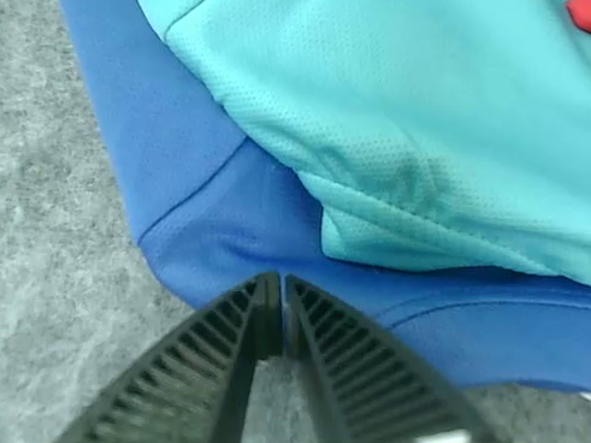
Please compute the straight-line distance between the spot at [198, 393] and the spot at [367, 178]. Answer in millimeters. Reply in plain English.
Around 55 mm.
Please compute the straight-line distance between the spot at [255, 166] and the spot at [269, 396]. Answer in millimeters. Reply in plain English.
Around 58 mm.
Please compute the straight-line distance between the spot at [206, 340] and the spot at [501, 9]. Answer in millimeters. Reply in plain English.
Around 105 mm.
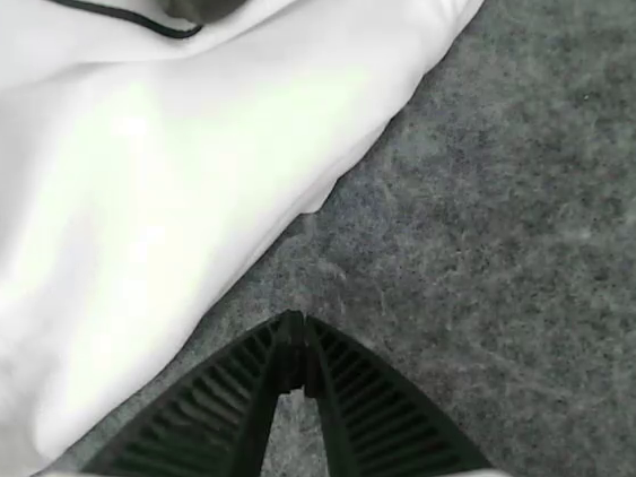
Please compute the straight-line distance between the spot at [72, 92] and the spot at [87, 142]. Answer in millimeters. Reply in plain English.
Around 15 mm.
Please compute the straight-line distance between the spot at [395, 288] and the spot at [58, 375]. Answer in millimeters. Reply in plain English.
Around 86 mm.
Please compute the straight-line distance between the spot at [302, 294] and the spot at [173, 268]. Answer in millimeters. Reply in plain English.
Around 33 mm.
